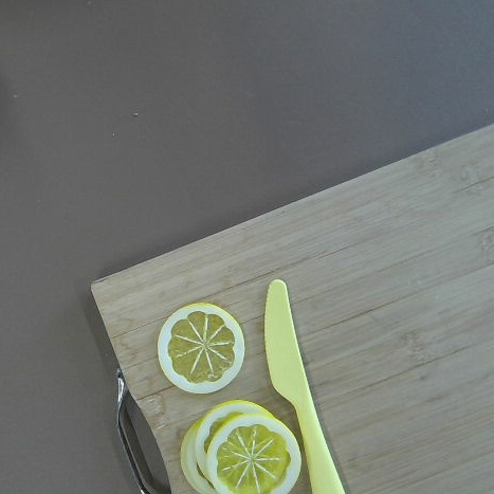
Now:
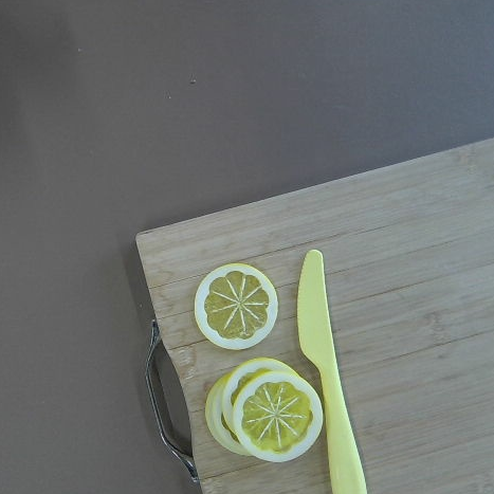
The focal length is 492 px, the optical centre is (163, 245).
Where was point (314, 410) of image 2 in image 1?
[291, 451]
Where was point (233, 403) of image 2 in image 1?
[206, 451]
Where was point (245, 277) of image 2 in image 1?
[208, 317]
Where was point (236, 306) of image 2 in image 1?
[201, 348]
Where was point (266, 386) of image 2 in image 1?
[238, 431]
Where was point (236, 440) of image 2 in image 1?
[214, 489]
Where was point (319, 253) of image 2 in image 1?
[283, 283]
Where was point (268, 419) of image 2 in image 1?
[243, 465]
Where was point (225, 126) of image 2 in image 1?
[174, 158]
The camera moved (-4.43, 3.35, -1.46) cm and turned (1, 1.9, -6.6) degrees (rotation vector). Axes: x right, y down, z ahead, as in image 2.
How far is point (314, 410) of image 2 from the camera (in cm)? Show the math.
In image 1: (291, 451)
Lens distortion: small
Corrected for the turn = (291, 451) rotated by (-1, -1.9, 6.6) degrees = (250, 472)
Shift in x = 250 - 314 = -64 px
Pixels from centre = 250 - 163 = 87 px
Depth = (focal length * move right - pixels from centre * move ahead) / shift = (492 * (-4.43) - 87 * (-1.46)) / (-64) = (-2179.56 - (-127.02)) / (-64) = -2052.54 / (-64) = 32.1 cm
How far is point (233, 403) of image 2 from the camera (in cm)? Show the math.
In image 1: (206, 451)
Lens distortion: small
Corrected for the turn = (206, 451) rotated by (-1, -1.9, 6.6) degrees = (165, 463)
Shift in x = 165 - 233 = -68 px
Pixels from centre = 165 - 163 = 2 px
Depth = (focal length * move right - pixels from centre * move ahead) / shift = (492 * (-4.43) - 2 * (-1.46)) / (-68) = (-2179.56 - (-2.92)) / (-68) = -2176.64 / (-68) = 32.0 cm
